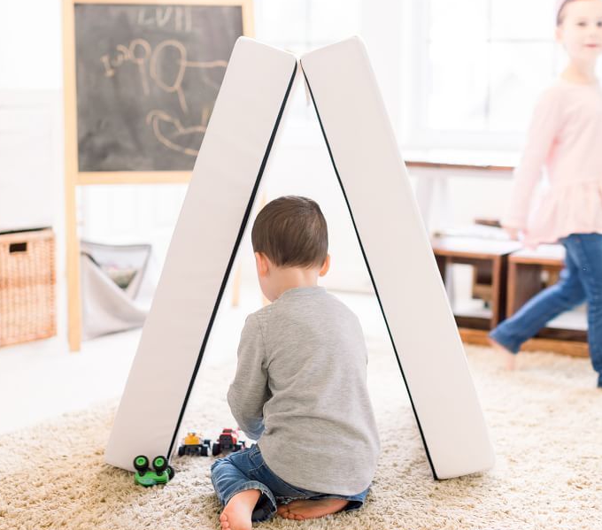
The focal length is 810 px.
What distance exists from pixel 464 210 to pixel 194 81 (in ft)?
4.26

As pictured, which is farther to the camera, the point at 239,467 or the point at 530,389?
the point at 530,389

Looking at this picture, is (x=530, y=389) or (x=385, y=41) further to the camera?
(x=385, y=41)

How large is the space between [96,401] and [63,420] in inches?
7.6

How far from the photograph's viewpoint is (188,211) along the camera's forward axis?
1.63m

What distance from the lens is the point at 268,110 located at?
5.21 feet

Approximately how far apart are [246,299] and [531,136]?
1584 millimetres

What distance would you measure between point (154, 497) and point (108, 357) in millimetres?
1174

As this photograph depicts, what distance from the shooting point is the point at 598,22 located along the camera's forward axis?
2373 millimetres

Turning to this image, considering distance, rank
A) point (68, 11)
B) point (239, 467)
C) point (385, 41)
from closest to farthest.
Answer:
point (239, 467) → point (68, 11) → point (385, 41)

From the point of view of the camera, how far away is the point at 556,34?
248 centimetres

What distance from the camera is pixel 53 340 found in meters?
2.81

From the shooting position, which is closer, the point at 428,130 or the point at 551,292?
the point at 551,292

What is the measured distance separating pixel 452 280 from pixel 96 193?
5.46 ft

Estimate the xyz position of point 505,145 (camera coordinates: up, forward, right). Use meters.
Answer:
(0.51, 3.46, 0.88)

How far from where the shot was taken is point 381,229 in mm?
1628

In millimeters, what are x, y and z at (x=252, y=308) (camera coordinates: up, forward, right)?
(-184, 3432, -205)

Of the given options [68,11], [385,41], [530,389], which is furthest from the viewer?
[385,41]

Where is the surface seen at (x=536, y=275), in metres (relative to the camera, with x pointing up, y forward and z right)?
(-0.04, 2.89, 0.84)

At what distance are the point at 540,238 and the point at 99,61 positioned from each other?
5.40 feet

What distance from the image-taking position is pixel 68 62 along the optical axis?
2839 millimetres

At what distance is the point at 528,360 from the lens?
2690 mm

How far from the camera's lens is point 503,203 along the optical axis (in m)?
3.42
